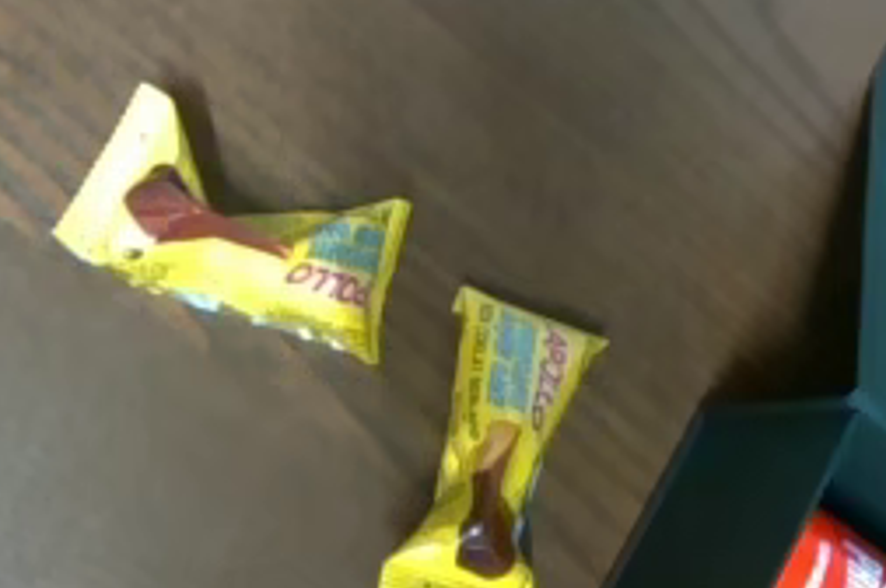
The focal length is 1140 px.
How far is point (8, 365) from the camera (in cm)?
34.2
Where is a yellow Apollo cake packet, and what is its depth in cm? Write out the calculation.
Pixel: (288, 267)
Endpoints: (95, 164), (382, 294)
Apparent span = sqrt((382 - 95)^2 + (294 - 164)^2) = 315 px
Actual span ≈ 9.5 cm
Depth = focal length * actual span / apparent span = 1140 * 9.5 / 315 = 34.4 cm
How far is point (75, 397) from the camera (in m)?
0.35
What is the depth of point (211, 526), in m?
0.36
